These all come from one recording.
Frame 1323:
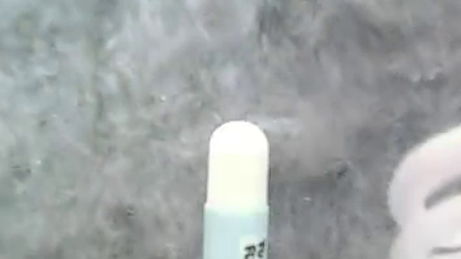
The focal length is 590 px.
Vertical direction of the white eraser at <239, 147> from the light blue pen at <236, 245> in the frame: up
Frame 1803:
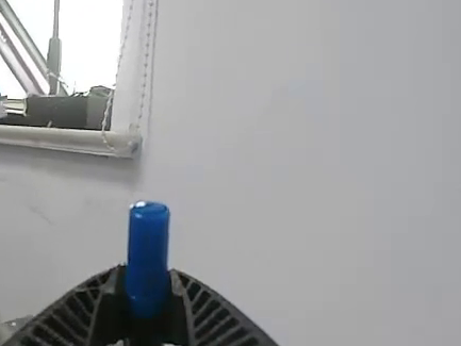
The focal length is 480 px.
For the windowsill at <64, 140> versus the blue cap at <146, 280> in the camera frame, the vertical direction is up.
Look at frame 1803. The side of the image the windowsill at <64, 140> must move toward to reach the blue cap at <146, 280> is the right.
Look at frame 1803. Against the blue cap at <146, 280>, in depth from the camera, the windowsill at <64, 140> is farther.
